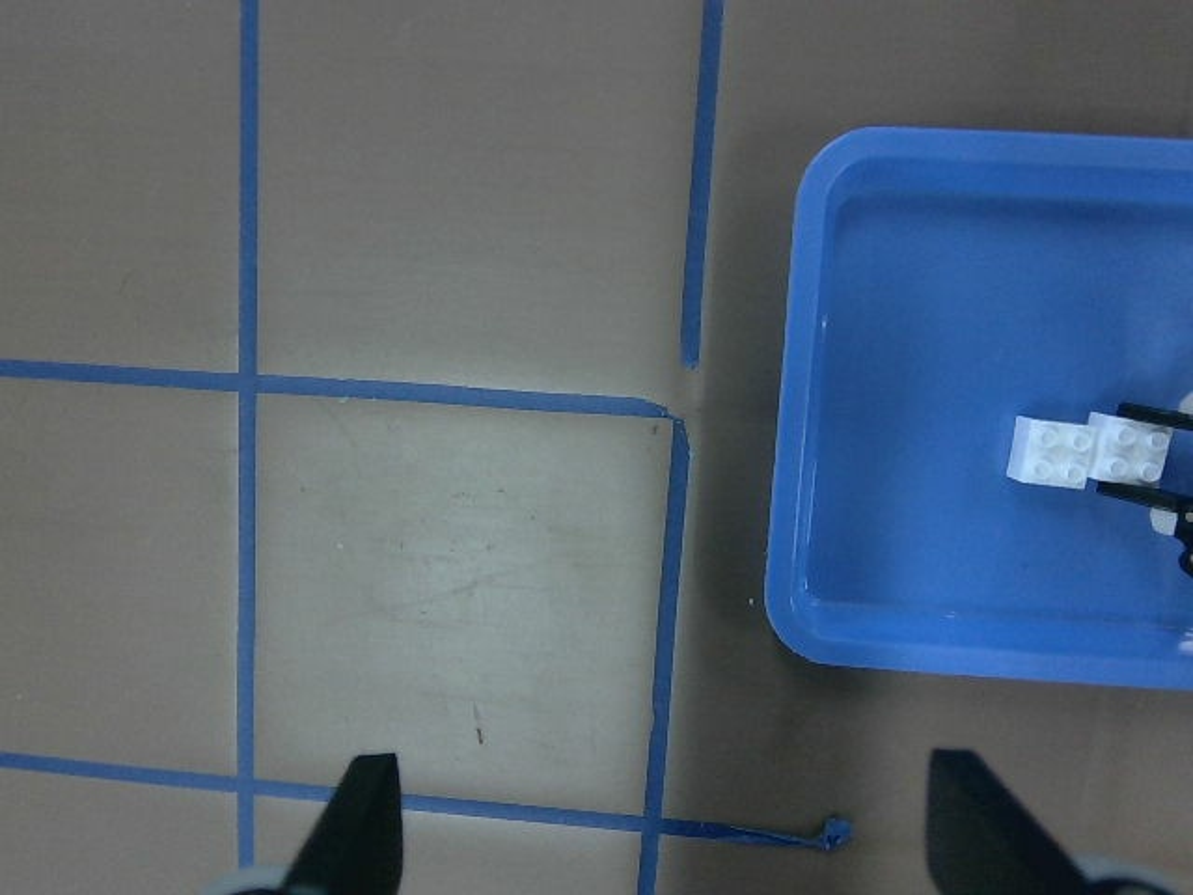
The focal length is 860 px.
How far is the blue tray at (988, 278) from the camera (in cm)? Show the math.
Real size ~ 26.5 cm
Opposite edges: (977, 673), (1000, 133)
Size in pixels = sqrt((1000 - 977)**2 + (673 - 133)**2) = 540 px
Distance from the camera = focal length * real size / size in pixels = 860 * 26.5 / 540 = 42.2 cm
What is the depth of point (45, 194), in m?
0.472
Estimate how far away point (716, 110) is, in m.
0.442
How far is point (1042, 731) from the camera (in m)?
0.473
